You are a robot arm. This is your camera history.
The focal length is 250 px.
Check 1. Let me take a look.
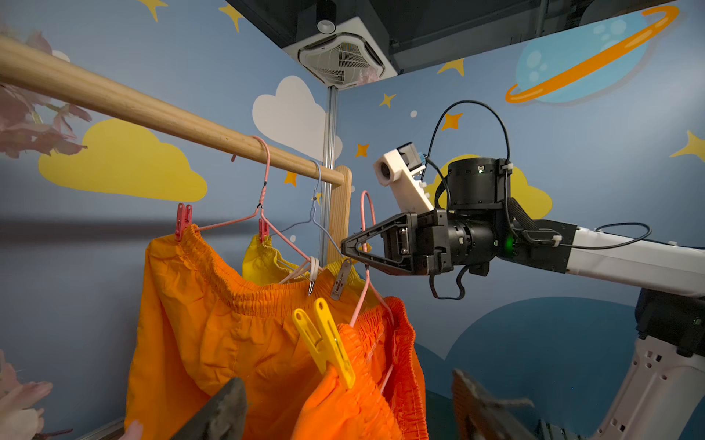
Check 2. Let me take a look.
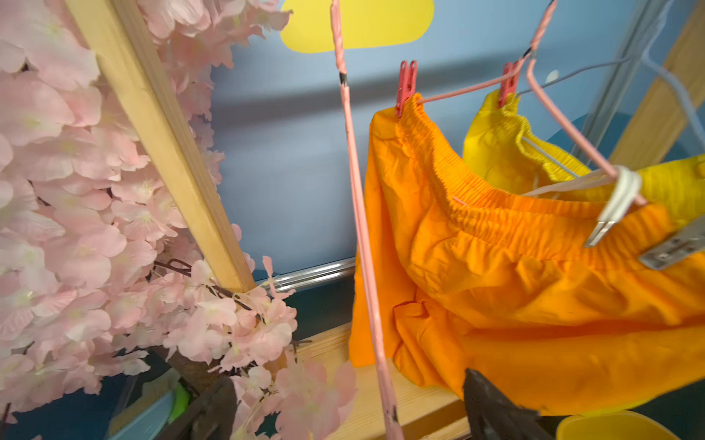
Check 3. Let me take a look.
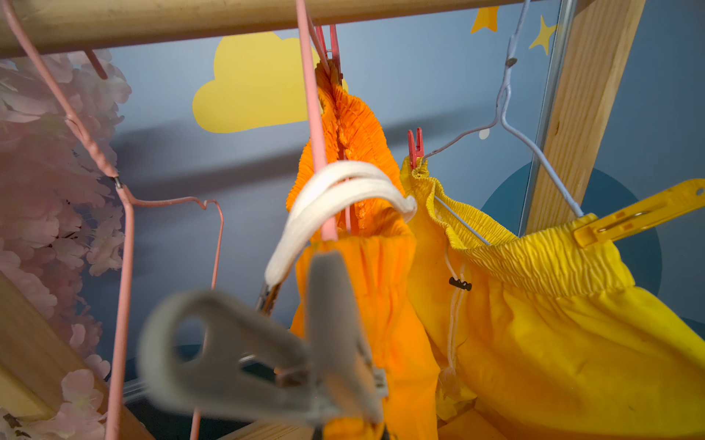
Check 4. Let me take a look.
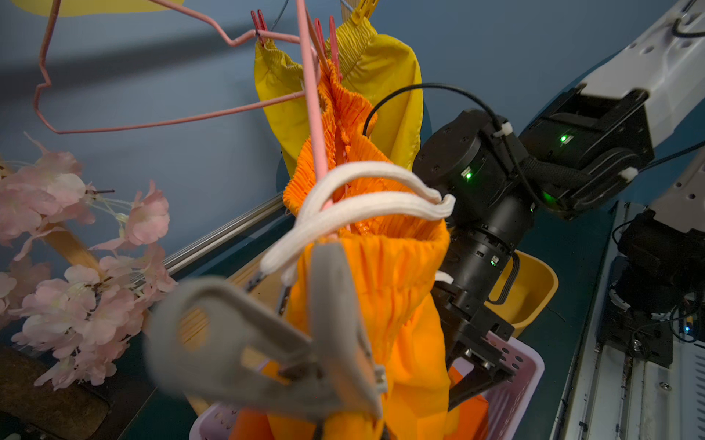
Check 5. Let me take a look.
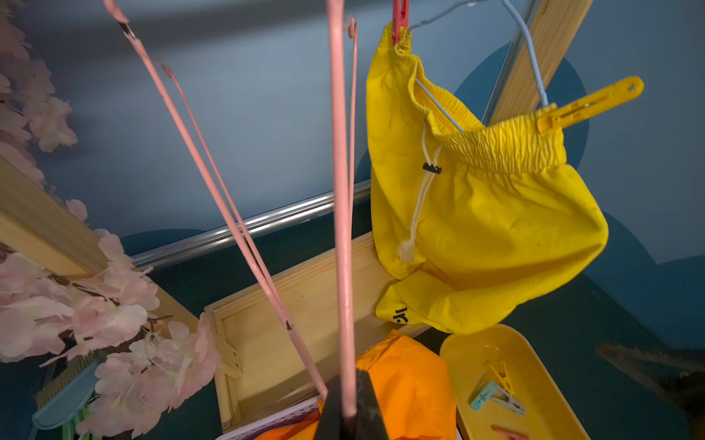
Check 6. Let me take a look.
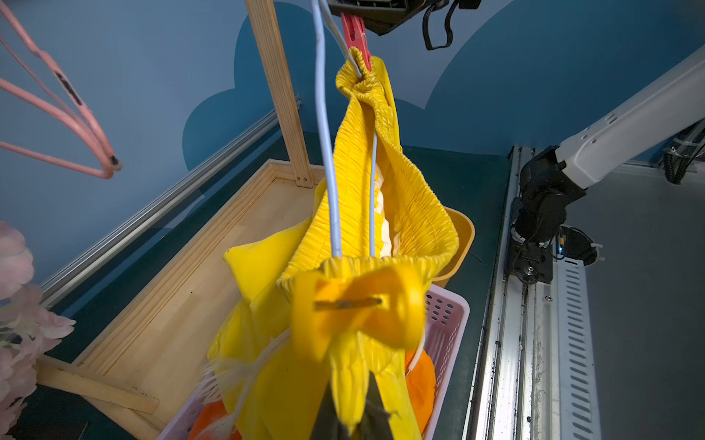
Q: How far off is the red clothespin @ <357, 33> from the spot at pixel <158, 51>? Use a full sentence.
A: The Euclidean distance from the spot at pixel <158, 51> to the red clothespin @ <357, 33> measures 51.7 cm.
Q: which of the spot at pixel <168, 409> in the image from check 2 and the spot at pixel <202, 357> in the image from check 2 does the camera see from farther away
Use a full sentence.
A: Of the pair the spot at pixel <168, 409> in the image from check 2 and the spot at pixel <202, 357> in the image from check 2, the one farther out is the spot at pixel <168, 409> in the image from check 2.
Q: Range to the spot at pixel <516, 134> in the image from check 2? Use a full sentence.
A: Measured from the camera, the spot at pixel <516, 134> in the image from check 2 is 35.0 cm away.
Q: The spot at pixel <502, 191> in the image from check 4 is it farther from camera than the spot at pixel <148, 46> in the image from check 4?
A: no
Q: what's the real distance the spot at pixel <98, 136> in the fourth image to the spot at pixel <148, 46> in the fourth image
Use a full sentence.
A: Measured in 3D, the distance from the spot at pixel <98, 136> in the fourth image to the spot at pixel <148, 46> in the fourth image is 17.4 cm.
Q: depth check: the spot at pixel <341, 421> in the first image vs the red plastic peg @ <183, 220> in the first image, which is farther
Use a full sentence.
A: Between the spot at pixel <341, 421> in the first image and the red plastic peg @ <183, 220> in the first image, the more distant from the lens is the red plastic peg @ <183, 220> in the first image.
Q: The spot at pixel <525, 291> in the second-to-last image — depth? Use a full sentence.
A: The photo places the spot at pixel <525, 291> in the second-to-last image at a depth of 25.9 cm.
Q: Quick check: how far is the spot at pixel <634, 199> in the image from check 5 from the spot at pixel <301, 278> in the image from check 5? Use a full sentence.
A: A string stretched from the spot at pixel <634, 199> in the image from check 5 to the spot at pixel <301, 278> in the image from check 5 would measure 68.3 cm.
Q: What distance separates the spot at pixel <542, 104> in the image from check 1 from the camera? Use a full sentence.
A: The estimated depth of the spot at pixel <542, 104> in the image from check 1 from the camera is 60.7 cm.
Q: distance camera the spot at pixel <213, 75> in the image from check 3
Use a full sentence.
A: From the look of it, the spot at pixel <213, 75> in the image from check 3 is 35.5 cm from the camera.
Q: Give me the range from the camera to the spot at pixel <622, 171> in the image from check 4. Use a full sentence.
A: In camera coordinates, the spot at pixel <622, 171> in the image from check 4 has a depth of 17.1 cm.
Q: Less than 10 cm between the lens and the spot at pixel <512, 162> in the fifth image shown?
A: no
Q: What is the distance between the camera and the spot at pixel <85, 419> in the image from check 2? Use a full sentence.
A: The spot at pixel <85, 419> in the image from check 2 sits 41.8 cm from the camera.
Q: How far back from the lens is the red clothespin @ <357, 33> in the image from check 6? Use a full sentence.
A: From the lens, the red clothespin @ <357, 33> in the image from check 6 is about 22.7 cm away.
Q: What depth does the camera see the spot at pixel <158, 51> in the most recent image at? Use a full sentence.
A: Looking through the camera, the spot at pixel <158, 51> in the most recent image is about 50.5 cm away.
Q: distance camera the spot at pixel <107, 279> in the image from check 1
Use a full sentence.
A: From where the picture was taken, the spot at pixel <107, 279> in the image from check 1 is about 43.2 cm away.
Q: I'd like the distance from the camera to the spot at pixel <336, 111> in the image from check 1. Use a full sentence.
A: The camera sees the spot at pixel <336, 111> in the image from check 1 at a depth of 87.1 cm.
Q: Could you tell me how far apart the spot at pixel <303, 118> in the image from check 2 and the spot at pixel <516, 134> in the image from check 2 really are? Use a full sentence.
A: The direct distance between the spot at pixel <303, 118> in the image from check 2 and the spot at pixel <516, 134> in the image from check 2 works out to 33.2 cm.
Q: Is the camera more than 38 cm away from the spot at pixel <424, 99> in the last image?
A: yes
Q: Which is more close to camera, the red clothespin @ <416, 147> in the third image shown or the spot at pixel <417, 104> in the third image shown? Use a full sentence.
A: Checking the red clothespin @ <416, 147> in the third image shown against the spot at pixel <417, 104> in the third image shown, the one with less depth is the red clothespin @ <416, 147> in the third image shown.
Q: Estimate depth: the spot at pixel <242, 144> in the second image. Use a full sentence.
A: Relative to the camera, the spot at pixel <242, 144> in the second image sits at a depth of 42.9 cm.
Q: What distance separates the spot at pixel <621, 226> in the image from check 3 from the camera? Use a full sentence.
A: The estimated depth of the spot at pixel <621, 226> in the image from check 3 from the camera is 14.7 cm.
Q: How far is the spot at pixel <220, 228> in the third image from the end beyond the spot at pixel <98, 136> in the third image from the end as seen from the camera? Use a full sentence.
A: How much farther the spot at pixel <220, 228> in the third image from the end is than the spot at pixel <98, 136> in the third image from the end from the camera: 19.9 cm.
